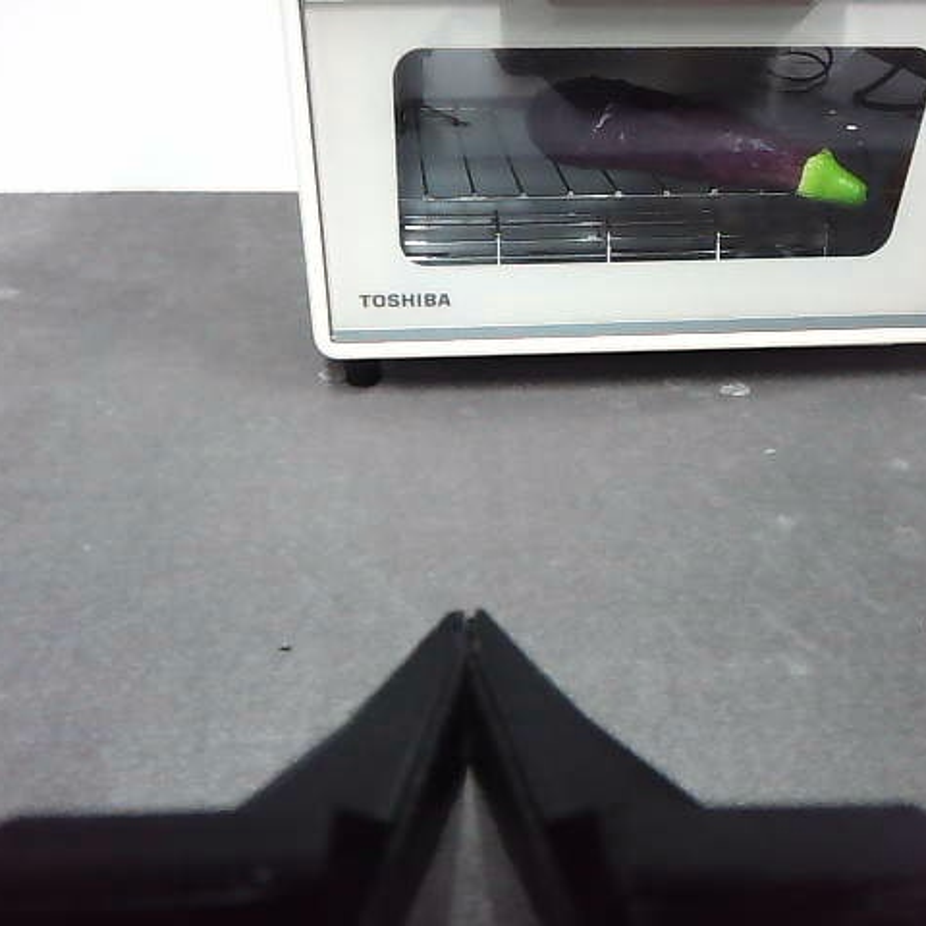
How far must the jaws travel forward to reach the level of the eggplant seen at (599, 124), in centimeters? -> Something like 28.9 cm.
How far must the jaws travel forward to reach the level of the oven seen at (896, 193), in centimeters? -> Something like 30.1 cm.
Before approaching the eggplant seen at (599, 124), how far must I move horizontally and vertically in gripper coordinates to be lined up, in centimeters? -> You'd move 5.4 cm right and 7.6 cm up.
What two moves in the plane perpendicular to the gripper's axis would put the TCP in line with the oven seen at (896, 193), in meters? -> Shift 0.188 m right and 0.047 m up.
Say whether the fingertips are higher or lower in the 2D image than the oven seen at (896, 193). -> The fingertips are lower in the 2D image.
